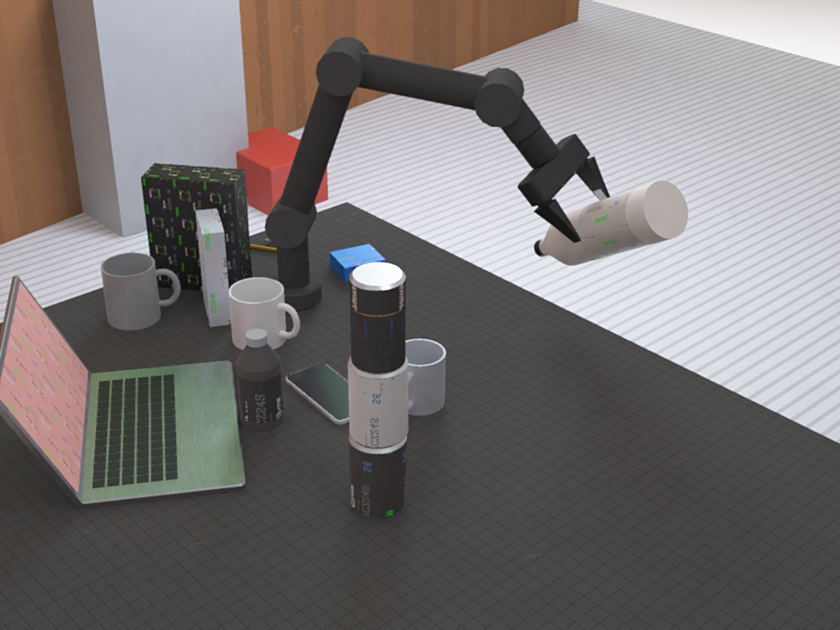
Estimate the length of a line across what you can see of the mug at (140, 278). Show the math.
Actual size ≈ 12.7 cm
Edge pixels: (136, 252), (147, 326)
Apparent size = √((147 − 136)² + (326 − 252)²) = 75 px
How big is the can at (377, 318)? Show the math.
Actual size ≈ 13.3 cm
Edge pixels: (377, 262), (377, 374)
Apparent size = 374 − 262 = 112 px
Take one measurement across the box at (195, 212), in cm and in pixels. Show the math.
Actual size ≈ 21.8 cm
Edge pixels: (192, 165), (201, 291)
Apparent size = √((201 − 192)² + (291 − 165)²) = 126 px
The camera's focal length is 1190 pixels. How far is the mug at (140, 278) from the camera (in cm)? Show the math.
Depth = focal length × actual size ÷ apparent size = 1190 × 12.7 ÷ 75 = 201.5 cm
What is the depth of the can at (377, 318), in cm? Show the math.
Depth = focal length × actual size ÷ apparent size = 1190 × 13.3 ÷ 112 = 141.3 cm
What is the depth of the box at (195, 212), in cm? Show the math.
Depth = focal length × actual size ÷ apparent size = 1190 × 21.8 ÷ 126 = 205.9 cm
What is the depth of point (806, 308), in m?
3.96
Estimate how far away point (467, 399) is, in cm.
178.2
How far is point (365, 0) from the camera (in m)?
5.42
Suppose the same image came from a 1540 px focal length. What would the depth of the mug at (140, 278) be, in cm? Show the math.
Depth = focal length × actual size ÷ apparent size = 1540 × 12.7 ÷ 75 = 260.8 cm
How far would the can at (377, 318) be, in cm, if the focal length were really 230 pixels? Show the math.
Depth = focal length × actual size ÷ apparent size = 230 × 13.3 ÷ 112 = 27.3 cm
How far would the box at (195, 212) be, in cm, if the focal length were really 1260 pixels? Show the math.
Depth = focal length × actual size ÷ apparent size = 1260 × 21.8 ÷ 126 = 218.0 cm
